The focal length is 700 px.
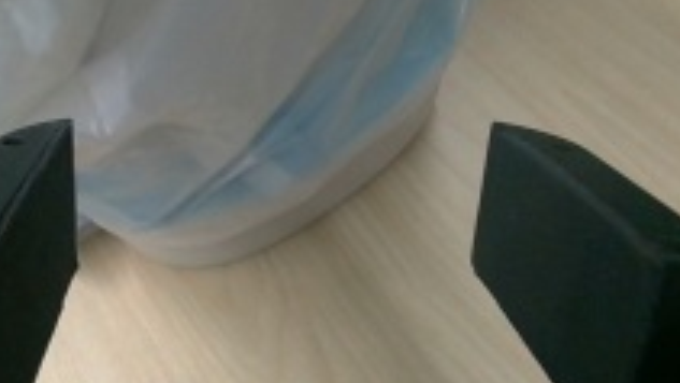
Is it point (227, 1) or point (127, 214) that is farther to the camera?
point (127, 214)

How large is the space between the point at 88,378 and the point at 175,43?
7.69 inches

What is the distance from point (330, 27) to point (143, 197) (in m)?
0.083

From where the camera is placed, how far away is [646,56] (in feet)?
1.180

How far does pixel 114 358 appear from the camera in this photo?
296 millimetres

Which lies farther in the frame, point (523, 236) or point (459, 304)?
point (459, 304)

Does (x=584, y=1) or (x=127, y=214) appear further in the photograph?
(x=584, y=1)

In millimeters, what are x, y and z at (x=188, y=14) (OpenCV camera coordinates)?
(-32, -38, 144)

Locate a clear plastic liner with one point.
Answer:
(172, 4)

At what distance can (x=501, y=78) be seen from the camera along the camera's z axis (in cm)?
35.5

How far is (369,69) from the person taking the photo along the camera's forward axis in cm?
20.6

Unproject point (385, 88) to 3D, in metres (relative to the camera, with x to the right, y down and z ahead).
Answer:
(0.013, -0.032, 0.219)

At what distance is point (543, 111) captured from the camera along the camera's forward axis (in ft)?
1.139

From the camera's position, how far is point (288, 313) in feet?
1.000

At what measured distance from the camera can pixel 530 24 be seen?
14.57 inches

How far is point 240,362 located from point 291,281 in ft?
0.133

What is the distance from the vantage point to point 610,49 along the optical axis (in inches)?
14.23

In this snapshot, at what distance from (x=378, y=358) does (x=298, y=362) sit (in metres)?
0.032
